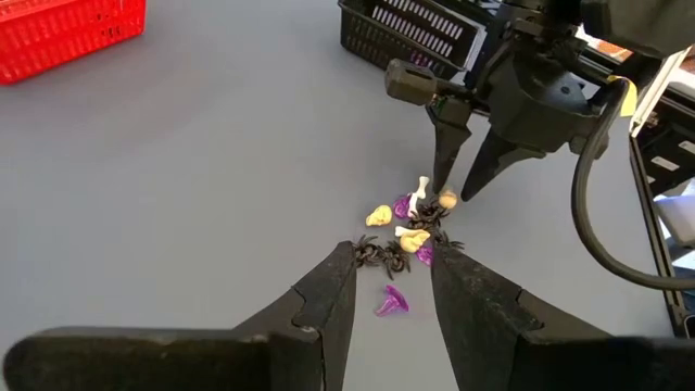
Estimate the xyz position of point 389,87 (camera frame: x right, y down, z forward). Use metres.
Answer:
(0.028, -0.081, 0.256)

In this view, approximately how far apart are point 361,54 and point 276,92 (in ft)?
0.406

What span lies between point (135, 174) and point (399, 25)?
364 millimetres

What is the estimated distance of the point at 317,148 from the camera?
1.062 feet

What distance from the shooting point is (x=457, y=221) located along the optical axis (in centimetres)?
32.5

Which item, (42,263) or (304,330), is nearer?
(304,330)

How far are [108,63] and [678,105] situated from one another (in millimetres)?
775

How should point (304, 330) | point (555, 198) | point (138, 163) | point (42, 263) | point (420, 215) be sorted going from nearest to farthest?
point (304, 330), point (42, 263), point (138, 163), point (420, 215), point (555, 198)

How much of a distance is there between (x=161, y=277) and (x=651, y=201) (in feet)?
1.750

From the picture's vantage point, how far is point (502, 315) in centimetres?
6.3

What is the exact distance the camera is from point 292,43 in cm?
39.3

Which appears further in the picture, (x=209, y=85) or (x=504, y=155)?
(x=209, y=85)

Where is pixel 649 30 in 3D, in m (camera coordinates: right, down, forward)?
(0.148, -0.083, 0.172)

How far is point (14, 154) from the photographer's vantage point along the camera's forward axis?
243 millimetres

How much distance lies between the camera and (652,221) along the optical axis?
0.409m

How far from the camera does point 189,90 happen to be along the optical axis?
1.039ft

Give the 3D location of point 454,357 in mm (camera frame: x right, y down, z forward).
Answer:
(25, 39, 85)

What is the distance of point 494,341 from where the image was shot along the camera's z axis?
0.065 meters

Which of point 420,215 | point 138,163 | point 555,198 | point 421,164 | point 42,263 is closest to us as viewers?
point 42,263

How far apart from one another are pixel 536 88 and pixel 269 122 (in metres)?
0.218

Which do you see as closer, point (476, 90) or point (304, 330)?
point (304, 330)

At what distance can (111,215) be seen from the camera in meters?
0.239

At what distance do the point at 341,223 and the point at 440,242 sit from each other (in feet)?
0.289
